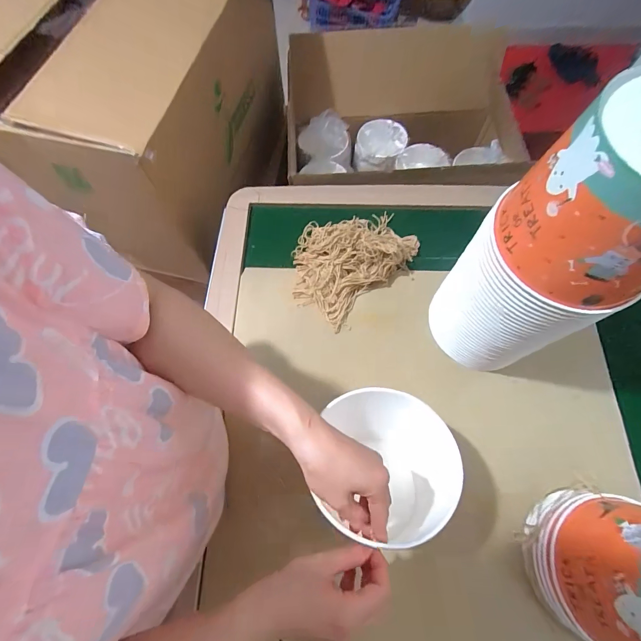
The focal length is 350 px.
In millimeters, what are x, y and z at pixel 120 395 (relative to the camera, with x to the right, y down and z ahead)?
(-146, 55, 258)

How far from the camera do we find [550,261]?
30.7cm

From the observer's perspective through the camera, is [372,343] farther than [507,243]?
Yes

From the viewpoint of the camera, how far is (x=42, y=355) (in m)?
0.210

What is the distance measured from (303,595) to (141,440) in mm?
184

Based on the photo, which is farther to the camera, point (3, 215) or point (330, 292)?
point (330, 292)

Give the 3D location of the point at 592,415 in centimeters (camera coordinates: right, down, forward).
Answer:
(40.2, 14.1, 52.2)

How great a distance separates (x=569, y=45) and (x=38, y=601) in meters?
2.526

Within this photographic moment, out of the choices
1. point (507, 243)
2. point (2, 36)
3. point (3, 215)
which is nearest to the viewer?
point (3, 215)

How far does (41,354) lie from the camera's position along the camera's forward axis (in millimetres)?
209

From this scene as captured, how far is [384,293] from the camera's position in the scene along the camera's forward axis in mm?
614

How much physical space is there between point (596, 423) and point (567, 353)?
0.111 m

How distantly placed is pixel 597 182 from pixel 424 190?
0.469 m

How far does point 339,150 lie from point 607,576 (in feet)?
3.700

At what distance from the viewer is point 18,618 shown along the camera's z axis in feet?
0.628

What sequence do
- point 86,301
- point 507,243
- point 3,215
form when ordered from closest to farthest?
1. point 3,215
2. point 86,301
3. point 507,243

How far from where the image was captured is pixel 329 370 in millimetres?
611

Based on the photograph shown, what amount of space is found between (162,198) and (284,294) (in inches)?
17.18

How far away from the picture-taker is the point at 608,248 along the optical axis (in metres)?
0.267

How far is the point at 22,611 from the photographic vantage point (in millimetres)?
193

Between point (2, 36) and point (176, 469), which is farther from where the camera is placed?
point (2, 36)

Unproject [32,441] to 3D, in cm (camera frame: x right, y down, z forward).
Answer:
(-16.6, 7.0, 20.4)

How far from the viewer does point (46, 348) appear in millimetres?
214
